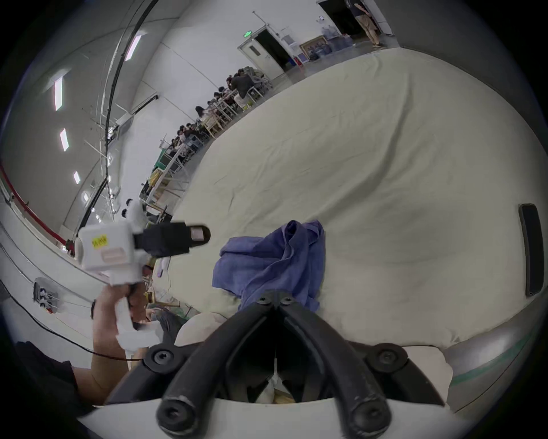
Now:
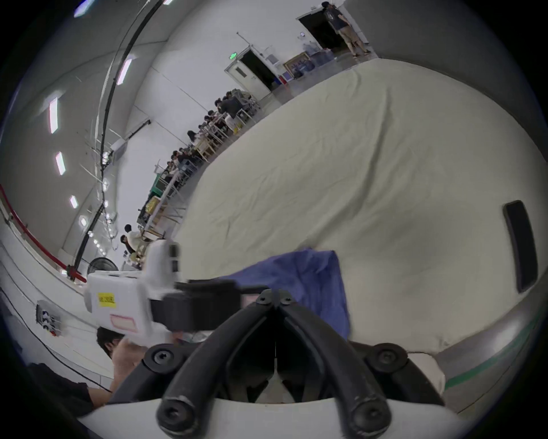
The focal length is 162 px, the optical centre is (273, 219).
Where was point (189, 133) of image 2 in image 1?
[197, 108]
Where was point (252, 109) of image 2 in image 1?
[264, 87]
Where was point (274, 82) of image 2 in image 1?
[289, 63]
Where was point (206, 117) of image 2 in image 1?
[216, 94]
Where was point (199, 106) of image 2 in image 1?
[210, 83]
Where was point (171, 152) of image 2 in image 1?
[177, 127]
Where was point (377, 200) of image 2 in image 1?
[398, 178]
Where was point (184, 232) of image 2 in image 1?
[186, 205]
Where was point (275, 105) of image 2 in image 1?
[288, 84]
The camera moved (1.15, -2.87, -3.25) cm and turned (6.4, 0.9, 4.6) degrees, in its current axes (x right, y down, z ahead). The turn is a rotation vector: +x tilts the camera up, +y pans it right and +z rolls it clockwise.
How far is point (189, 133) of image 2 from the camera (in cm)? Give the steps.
In image 1: (197, 108)
Lens distortion: too large to triangulate
Estimated depth ≈ 440.8 cm
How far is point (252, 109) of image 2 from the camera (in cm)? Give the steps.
In image 1: (264, 87)
Lens distortion: too large to triangulate
Estimated depth ≈ 447.9 cm
